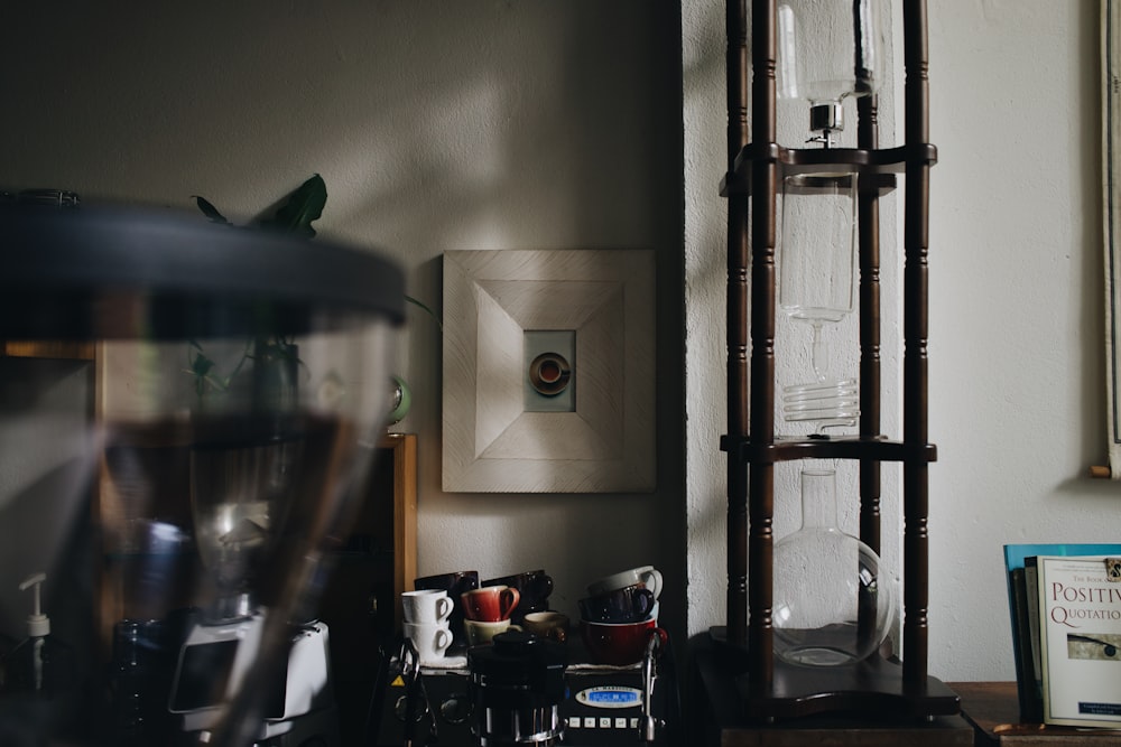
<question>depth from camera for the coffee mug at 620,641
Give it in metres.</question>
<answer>Maybe 1.867 m.</answer>
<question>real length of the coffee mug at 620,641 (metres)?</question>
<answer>0.115 m end to end.</answer>
